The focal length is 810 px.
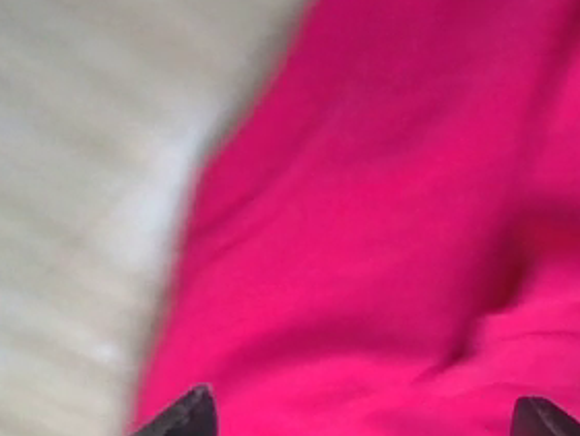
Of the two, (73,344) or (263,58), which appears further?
(73,344)

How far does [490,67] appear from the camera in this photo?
8.43 inches

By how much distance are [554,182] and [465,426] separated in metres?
0.092

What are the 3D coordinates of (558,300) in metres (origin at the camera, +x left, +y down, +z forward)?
(-0.083, 0.025, 0.241)

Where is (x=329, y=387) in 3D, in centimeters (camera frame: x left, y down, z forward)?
(-1.3, 5.4, 25.3)

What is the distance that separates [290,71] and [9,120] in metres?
0.072

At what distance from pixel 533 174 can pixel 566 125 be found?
0.017 m

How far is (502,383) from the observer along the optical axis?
0.858 ft

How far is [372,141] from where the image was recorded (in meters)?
0.220

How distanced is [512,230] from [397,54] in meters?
0.064

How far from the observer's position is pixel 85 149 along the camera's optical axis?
0.728 ft

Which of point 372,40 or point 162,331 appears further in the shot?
point 162,331

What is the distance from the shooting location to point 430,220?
230 mm

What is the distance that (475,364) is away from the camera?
254 mm

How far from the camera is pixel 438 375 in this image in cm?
25.4

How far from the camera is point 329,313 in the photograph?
243mm

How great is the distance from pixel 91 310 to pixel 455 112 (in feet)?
0.390

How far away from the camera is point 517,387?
10.33 inches

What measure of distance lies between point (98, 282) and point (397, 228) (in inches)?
3.43

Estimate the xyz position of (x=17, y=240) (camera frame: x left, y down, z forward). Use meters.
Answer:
(0.074, 0.007, 0.232)
